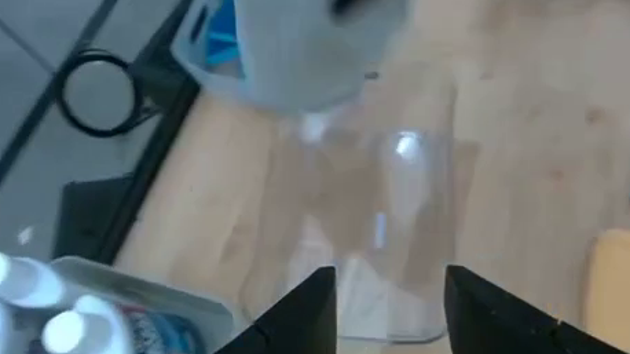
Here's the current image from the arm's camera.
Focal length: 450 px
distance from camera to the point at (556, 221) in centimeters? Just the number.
43.9
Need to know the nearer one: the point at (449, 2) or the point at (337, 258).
point at (337, 258)
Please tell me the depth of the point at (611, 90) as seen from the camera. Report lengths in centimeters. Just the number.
49.5
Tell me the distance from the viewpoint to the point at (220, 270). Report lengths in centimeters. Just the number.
46.9
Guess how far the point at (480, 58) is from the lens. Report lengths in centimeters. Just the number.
54.1
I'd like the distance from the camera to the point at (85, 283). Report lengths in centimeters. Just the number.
39.2
